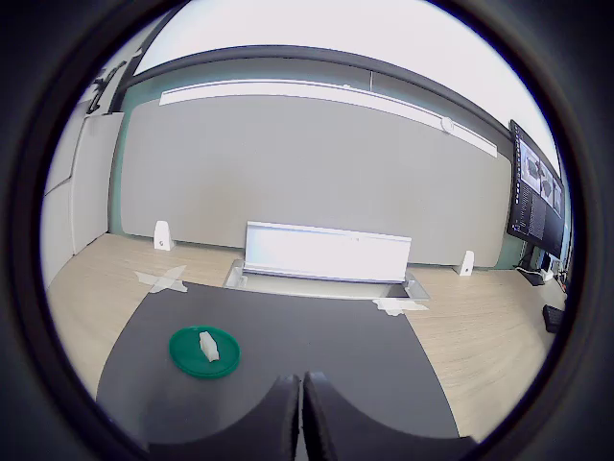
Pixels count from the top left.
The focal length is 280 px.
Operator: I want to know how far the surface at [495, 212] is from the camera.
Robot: The z-distance from the camera to the surface at [495, 212] is 20.0 in.
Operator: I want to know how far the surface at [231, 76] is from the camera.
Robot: The z-distance from the camera to the surface at [231, 76] is 17.2 in.
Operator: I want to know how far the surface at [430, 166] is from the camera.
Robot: The z-distance from the camera to the surface at [430, 166] is 18.5 in.
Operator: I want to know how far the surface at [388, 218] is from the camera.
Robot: The z-distance from the camera to the surface at [388, 218] is 19.8 in.
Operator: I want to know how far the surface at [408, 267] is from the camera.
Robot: The z-distance from the camera to the surface at [408, 267] is 22.1 in.
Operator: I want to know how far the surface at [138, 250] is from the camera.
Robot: The z-distance from the camera to the surface at [138, 250] is 18.1 in.
